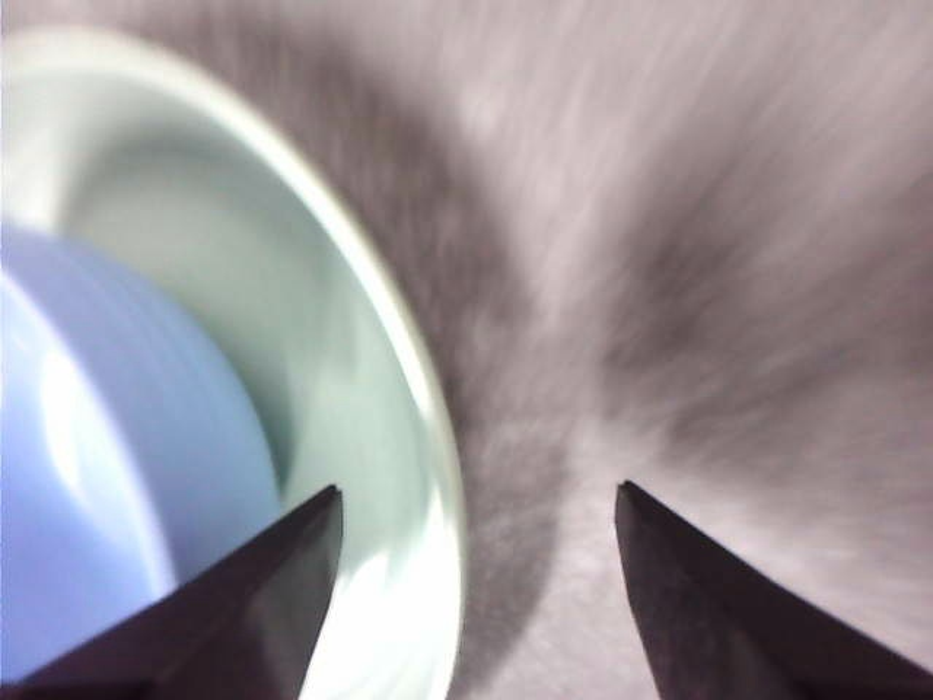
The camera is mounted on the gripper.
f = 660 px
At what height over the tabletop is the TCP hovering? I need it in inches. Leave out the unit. 1
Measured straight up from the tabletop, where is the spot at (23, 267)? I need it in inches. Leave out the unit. 2
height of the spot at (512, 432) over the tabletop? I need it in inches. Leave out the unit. 0
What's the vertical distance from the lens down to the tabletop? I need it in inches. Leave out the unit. 5
